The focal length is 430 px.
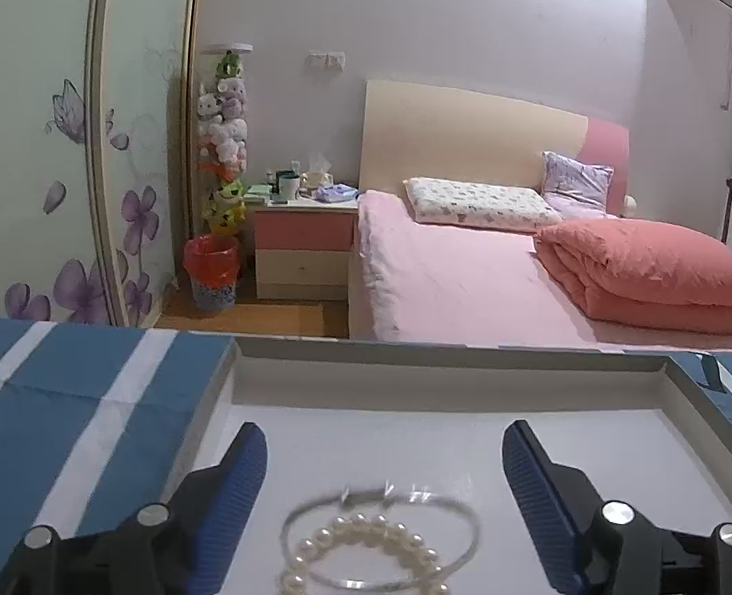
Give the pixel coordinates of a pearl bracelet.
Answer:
(365, 586)

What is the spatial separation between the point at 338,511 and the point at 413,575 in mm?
49

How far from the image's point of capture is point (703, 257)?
1.00 meters

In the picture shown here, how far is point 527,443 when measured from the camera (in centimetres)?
9.6

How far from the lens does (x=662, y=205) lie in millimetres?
2171

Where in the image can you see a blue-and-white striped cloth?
(4, 426)

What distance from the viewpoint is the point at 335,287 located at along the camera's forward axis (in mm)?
1931

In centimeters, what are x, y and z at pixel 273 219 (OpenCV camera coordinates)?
(-40.0, -33.7, 180.3)

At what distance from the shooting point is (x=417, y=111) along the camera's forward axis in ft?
6.24

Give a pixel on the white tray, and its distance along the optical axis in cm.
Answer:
(689, 475), 20.0 cm

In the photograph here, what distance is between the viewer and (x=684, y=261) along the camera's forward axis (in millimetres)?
991

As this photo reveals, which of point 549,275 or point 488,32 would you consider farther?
point 488,32

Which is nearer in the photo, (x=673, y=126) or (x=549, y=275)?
(x=549, y=275)

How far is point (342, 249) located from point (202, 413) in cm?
167.5

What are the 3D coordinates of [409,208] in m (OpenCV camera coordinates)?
(0.188, -0.387, 1.831)

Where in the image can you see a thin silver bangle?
(383, 537)

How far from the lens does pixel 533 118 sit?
1.91 meters

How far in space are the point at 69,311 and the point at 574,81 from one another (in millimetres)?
2467

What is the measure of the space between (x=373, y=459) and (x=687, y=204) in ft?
9.64

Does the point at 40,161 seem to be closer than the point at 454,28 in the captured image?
Yes

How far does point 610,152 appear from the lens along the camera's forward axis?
1.97 m
